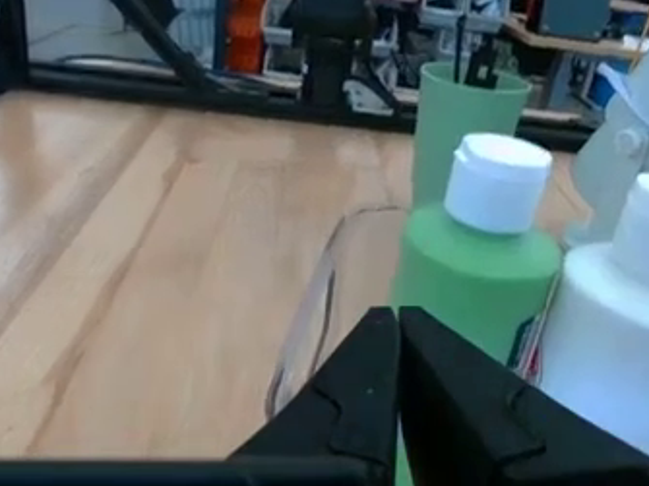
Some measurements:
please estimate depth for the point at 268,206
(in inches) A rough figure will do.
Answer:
20 in
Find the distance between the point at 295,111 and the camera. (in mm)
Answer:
722 mm
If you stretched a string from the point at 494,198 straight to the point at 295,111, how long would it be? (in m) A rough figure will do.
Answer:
0.56 m
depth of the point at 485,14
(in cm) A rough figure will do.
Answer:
213 cm
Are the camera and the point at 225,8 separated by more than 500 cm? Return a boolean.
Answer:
False
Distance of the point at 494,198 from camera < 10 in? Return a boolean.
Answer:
True
